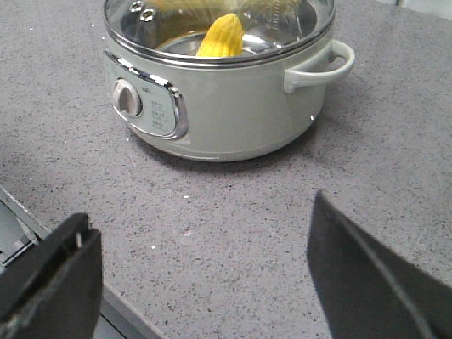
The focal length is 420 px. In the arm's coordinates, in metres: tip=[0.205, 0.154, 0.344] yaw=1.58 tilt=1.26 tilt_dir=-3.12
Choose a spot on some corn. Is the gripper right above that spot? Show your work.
Corn: pixel (222, 42)
Where the gripper would land: below the image
Error right in the image ≈ 0.022 m
Error up in the image ≈ 0.353 m
Image right, in the arm's axes = (cos(yaw), sin(yaw)) = (cos(1.58), sin(1.58)) = (-0.009, 1.000)
Image up, in the arm's axes = (-sin(yaw), cos(yaw)) = (-1.000, -0.009)
Move = error right * image right + error up * image up = 0.022 * (-0.009, 1.000) + 0.353 * (-1.000, -0.009) = (-0.353, 0.019) m
Goal = tip + move = (0.205, 0.154) + (-0.353, 0.019) = (-0.148, 0.173) m
Distance to move = sqrt((-0.353)^2 + 0.019^2) = 0.354 m
Lined up (within 0.02 m)? 0.354 >= 0.02, so no
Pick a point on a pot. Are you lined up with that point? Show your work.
Pot: pixel (236, 107)
Where the gripper would land: below the image
Error right in the image ≈ 0.028 m
Error up in the image ≈ 0.232 m
Image right, in the arm's axes = (cos(yaw), sin(yaw)) = (cos(1.58), sin(1.58)) = (-0.009, 1.000)
Image up, in the arm's axes = (-sin(yaw), cos(yaw)) = (-1.000, -0.009)
Move = error right * image right + error up * image up = 0.028 * (-0.009, 1.000) + 0.232 * (-1.000, -0.009) = (-0.232, 0.026) m
Goal = tip + move = (0.205, 0.154) + (-0.232, 0.026) = (-0.027, 0.180) m
Distance to move = sqrt((-0.232)^2 + 0.026^2) = 0.233 m
Lined up (within 0.02 m)? 0.233 >= 0.02, so no
